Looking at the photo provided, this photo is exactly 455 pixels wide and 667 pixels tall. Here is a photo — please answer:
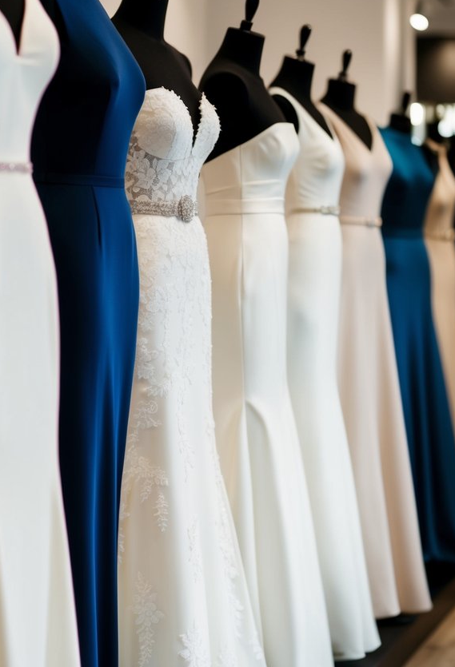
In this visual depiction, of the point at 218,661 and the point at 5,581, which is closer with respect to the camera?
the point at 5,581

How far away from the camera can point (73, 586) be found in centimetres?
244

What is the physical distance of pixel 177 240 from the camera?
2.85m

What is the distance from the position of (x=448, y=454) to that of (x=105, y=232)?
3.28m

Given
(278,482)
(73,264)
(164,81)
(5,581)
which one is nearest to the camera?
(5,581)

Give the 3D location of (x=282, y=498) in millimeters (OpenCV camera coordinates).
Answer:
(150, 447, 3468)

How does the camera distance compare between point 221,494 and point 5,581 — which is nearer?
point 5,581

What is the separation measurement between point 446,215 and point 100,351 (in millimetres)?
3659

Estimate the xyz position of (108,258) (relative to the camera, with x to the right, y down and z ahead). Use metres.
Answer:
(-0.23, -0.15, 2.50)

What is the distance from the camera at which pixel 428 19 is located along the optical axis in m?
8.63

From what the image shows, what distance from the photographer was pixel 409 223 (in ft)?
17.1

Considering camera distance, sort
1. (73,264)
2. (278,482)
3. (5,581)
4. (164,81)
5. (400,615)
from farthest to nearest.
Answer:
(400,615) → (278,482) → (164,81) → (73,264) → (5,581)

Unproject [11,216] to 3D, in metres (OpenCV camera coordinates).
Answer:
(-0.36, -0.19, 2.08)

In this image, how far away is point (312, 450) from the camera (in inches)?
154

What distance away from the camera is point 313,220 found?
3.92m

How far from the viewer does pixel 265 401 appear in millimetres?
3506

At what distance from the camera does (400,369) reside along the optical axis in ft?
16.2

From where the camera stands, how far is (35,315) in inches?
84.5

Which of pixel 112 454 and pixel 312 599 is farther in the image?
pixel 312 599

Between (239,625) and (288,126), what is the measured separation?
1366 millimetres

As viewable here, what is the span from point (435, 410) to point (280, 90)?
1914 millimetres

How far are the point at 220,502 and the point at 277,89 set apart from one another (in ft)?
4.82

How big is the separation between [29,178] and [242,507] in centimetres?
152
